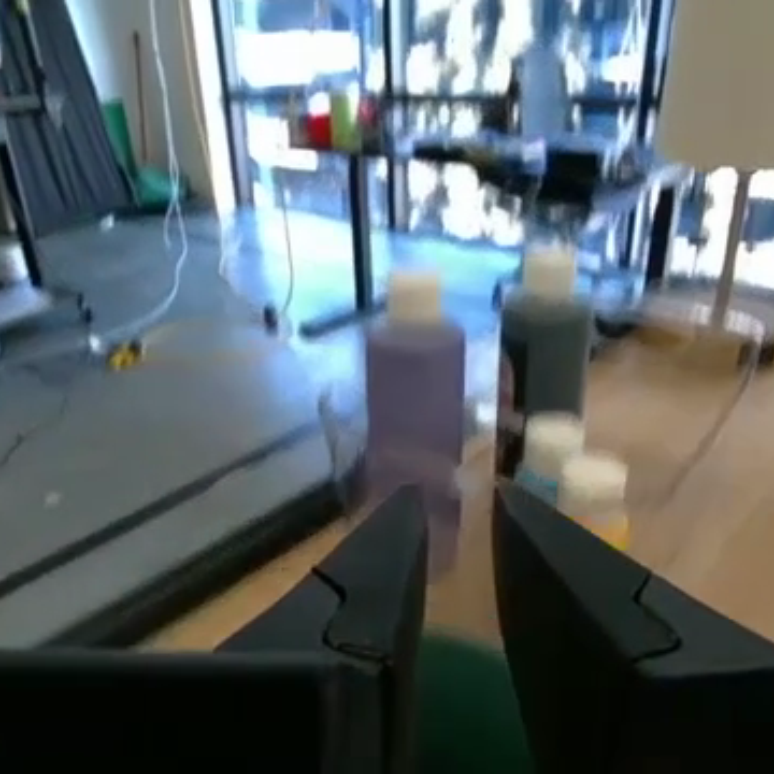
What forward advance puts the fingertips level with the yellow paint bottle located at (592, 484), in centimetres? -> 15.8 centimetres
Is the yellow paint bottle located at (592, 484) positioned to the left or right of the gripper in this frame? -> Right
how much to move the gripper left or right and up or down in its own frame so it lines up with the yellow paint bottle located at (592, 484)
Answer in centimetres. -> 7.1 centimetres to the right, 7.6 centimetres down
